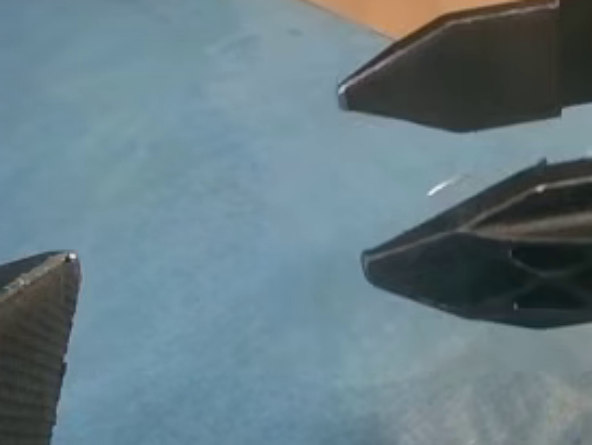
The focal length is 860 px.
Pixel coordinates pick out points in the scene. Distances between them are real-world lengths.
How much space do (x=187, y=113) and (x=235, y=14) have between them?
0.309 feet

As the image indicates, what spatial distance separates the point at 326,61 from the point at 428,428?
0.193 meters

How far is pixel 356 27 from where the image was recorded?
0.389 m

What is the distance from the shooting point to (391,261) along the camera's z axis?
0.435 ft

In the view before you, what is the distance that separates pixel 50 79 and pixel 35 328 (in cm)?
24.8

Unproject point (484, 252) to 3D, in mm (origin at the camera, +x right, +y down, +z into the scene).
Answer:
(27, 4, 125)

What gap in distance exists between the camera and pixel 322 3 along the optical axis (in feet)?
1.331

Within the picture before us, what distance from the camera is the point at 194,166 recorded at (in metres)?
0.283

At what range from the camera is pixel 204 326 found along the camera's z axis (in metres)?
0.223

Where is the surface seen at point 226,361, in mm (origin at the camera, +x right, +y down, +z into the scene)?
(-18, 35, 214)

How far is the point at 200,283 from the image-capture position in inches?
9.32

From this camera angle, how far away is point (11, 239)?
242 mm

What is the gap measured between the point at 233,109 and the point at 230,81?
0.072 ft

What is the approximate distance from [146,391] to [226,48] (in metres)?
0.191

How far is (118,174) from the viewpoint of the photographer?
0.274 metres

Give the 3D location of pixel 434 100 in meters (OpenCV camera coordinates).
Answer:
(0.030, -0.027, 0.190)

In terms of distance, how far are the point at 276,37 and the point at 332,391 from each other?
0.201 meters

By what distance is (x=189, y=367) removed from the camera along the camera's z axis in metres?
0.211
